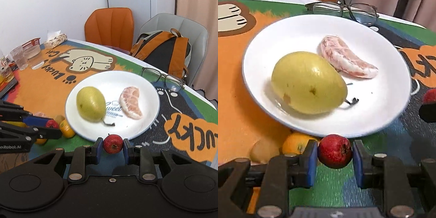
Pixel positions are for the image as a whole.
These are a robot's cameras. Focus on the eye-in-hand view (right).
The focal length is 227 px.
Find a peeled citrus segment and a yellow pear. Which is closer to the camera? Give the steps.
Peeled citrus segment: at (347, 60), depth ≈ 29.1 cm
Yellow pear: at (308, 81), depth ≈ 21.5 cm
Compare the depths: 21.5 < 29.1
Answer: yellow pear
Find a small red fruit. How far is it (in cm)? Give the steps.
Position in the image: (334, 151)
Opposite edges: (335, 134), (335, 169)
Size in pixels = 169 - 134 = 35 px
Real size ≈ 2.4 cm
Depth = focal length * real size / size in pixels = 227 * 2.4 / 35 = 15.6 cm
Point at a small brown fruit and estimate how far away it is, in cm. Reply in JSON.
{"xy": [262, 151], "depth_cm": 19.8}
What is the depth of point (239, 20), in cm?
35.7
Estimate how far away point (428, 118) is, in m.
0.178
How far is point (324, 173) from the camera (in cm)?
21.8
